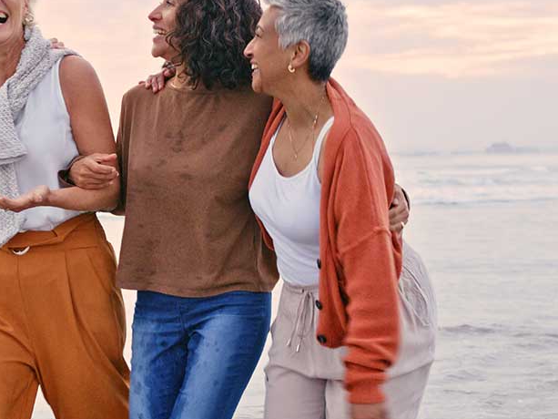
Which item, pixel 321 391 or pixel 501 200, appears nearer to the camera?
pixel 321 391

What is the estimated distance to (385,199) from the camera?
3355mm

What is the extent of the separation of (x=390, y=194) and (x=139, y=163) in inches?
30.0

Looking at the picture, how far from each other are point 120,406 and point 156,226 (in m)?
0.59

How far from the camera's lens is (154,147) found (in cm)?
378

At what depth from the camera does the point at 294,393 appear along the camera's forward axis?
3.60 meters

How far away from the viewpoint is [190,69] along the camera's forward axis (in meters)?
3.74

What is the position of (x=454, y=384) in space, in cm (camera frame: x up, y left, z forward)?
(-101, -100, 747)

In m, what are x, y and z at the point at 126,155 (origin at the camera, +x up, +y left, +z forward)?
(0.17, 0.47, 3.88)

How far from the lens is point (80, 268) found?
3.79m

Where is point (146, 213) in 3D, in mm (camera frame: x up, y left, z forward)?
(-11, 396, 3773)

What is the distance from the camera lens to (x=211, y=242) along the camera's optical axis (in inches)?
146

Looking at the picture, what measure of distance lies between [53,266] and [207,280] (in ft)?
1.57

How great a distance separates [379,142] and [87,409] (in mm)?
1229

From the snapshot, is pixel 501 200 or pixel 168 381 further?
pixel 501 200

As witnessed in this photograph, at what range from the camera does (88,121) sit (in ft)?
12.4

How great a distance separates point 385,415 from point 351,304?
1.03 feet

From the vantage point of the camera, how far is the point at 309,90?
11.4ft

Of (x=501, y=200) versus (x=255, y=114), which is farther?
(x=501, y=200)

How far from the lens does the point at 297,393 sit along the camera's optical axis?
11.8 feet

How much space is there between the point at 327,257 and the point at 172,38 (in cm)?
86
